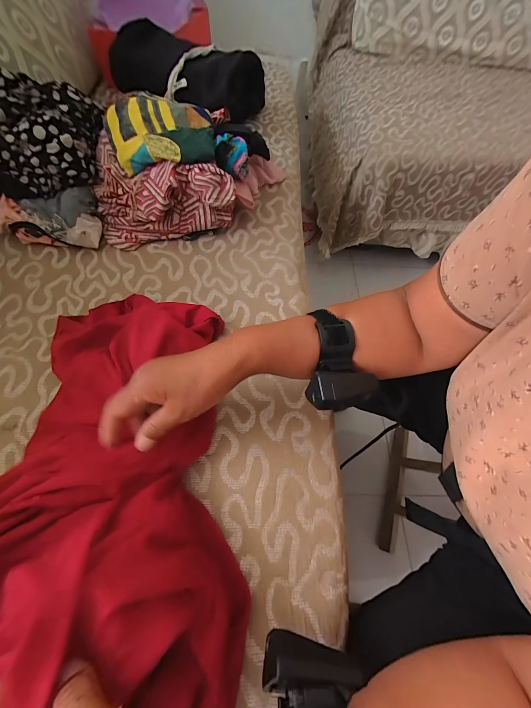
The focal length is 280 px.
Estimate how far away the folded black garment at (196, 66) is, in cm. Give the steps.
Edge pixels: (109, 49), (265, 90)
Real size ≈ 31.5 cm
Size in the image = sqrt((265 - 109)^2 + (90 - 49)^2) = 161 px
Depth = focal length * real size / size in the image = 280 * 31.5 / 161 = 54.8 cm
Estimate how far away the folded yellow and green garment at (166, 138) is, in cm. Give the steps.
Edge pixels: (106, 132), (214, 132)
Real size ≈ 16.6 cm
Size in the image = 214 - 106 = 108 px
Depth = focal length * real size / size in the image = 280 * 16.6 / 108 = 43.0 cm
